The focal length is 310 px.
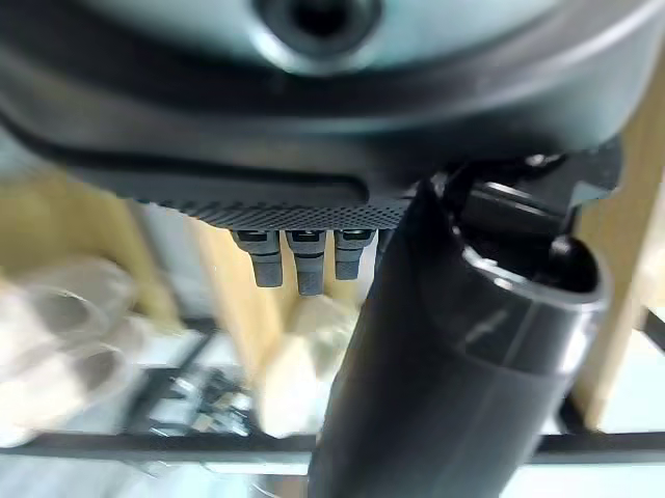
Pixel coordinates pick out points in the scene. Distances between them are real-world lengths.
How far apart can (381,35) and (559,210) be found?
0.133ft

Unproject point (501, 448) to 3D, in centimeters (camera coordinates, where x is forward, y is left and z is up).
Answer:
(6.2, -3.0, -3.7)

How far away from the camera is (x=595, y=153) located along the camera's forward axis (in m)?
0.062

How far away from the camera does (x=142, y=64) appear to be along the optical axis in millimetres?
47

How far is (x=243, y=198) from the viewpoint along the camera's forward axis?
0.070 metres

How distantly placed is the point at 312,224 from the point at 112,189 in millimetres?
47

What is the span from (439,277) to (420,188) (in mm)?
19

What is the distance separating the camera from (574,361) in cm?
5.6

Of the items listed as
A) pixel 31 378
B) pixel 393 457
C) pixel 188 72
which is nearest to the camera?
pixel 188 72

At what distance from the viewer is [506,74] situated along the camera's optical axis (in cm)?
4.7

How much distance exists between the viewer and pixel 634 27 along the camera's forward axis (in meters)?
0.044

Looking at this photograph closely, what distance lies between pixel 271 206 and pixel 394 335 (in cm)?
4.2

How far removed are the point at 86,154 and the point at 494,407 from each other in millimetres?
87

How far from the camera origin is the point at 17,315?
0.400m

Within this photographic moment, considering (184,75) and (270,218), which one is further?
(270,218)

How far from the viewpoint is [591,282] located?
0.184 feet

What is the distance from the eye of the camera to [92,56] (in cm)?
4.5

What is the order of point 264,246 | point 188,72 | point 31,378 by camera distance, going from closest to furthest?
point 188,72 < point 264,246 < point 31,378

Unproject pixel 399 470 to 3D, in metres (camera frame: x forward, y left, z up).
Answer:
(0.069, -0.011, -0.046)

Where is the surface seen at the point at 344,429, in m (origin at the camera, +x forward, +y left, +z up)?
(0.077, 0.001, -0.041)

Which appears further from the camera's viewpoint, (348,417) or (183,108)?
(348,417)

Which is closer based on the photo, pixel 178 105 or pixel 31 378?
pixel 178 105

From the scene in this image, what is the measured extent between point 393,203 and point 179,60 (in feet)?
0.159
